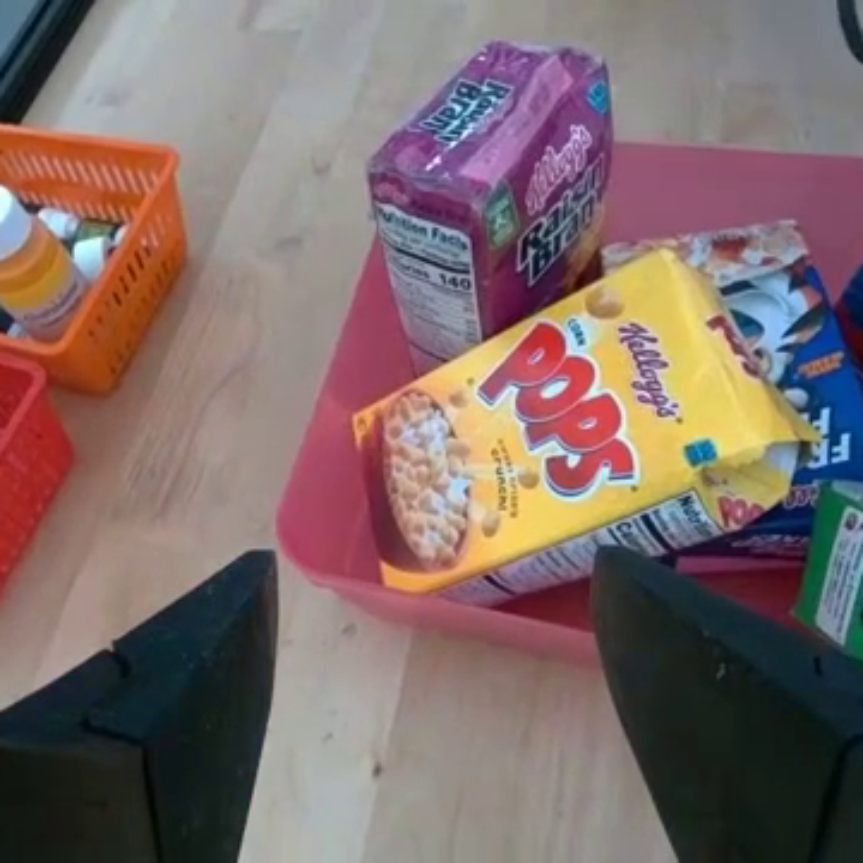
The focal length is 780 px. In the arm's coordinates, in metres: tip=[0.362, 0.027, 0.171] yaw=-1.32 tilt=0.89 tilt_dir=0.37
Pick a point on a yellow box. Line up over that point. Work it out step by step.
Yellow box: at (569, 432)
Spot straight below the gripper: (467, 763)
Error right in the picture ≈ 0.037 m
Error up in the picture ≈ 0.079 m
Picture right, in the arm's axes = (cos(yaw), sin(yaw)) = (cos(-1.32), sin(-1.32)) = (0.248, -0.969)
Picture up, in the arm's axes = (-sin(yaw), cos(yaw)) = (0.969, 0.248)
Move = error right * picture right + error up * picture up = 0.037 * (0.248, -0.969) + 0.079 * (0.969, 0.248) = (0.086, -0.016) m
Goal = tip + move = (0.362, 0.027) + (0.086, -0.016) = (0.448, 0.011) m
Distance to move = sqrt(0.086^2 + (-0.016)^2) = 0.087 m
Lined up before moving (within 0.02 m)? 0.087 >= 0.02, so no
